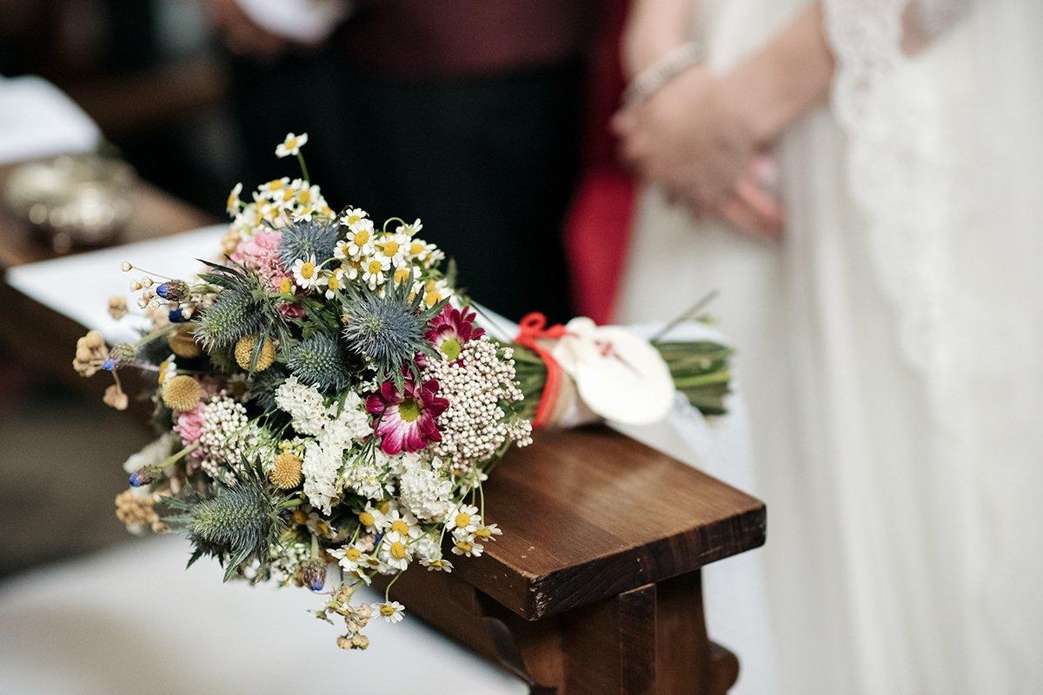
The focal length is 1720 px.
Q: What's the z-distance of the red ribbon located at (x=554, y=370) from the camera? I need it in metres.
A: 0.920 m
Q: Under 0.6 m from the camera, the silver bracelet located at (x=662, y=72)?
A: No
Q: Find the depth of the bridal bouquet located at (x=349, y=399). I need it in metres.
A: 0.810 m
